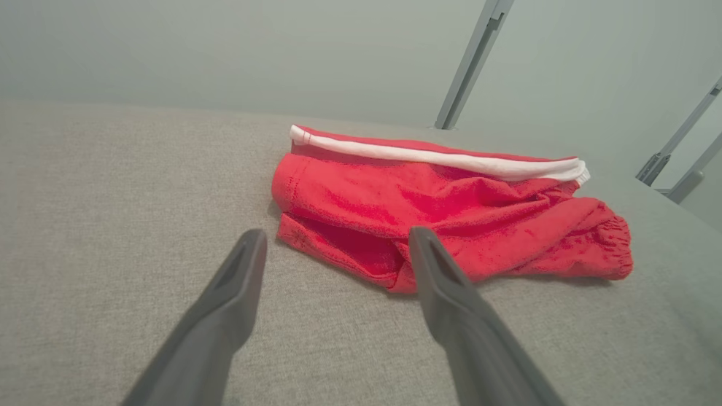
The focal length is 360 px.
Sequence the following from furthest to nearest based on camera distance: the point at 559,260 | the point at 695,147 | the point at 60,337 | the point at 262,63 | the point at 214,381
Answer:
1. the point at 695,147
2. the point at 262,63
3. the point at 559,260
4. the point at 60,337
5. the point at 214,381

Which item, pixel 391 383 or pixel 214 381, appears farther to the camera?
pixel 391 383

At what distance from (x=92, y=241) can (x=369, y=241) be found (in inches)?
6.24

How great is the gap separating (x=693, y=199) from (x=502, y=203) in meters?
1.378

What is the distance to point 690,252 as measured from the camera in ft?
1.314

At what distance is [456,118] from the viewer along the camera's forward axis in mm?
841

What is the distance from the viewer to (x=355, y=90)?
27.05 inches

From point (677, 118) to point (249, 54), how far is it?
1366 millimetres

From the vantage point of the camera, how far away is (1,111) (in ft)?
0.869

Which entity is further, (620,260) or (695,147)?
(695,147)

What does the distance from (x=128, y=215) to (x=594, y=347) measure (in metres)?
0.308

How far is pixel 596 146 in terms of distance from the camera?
3.685 ft

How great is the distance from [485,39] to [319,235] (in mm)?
690

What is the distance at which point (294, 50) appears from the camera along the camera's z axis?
1.930 ft

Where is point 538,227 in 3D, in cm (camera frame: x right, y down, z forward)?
(12.4, 1.7, 26.1)

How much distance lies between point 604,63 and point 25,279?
3.787ft

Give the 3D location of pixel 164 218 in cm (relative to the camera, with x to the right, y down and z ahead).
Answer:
(-12.4, 1.0, 22.0)

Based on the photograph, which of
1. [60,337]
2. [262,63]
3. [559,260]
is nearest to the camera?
[60,337]

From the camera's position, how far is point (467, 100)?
0.827m

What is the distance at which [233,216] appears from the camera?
0.237 m

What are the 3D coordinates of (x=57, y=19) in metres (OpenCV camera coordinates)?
(-0.394, -0.239, 0.423)

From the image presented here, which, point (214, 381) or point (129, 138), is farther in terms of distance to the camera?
point (129, 138)

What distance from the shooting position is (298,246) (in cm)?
22.6
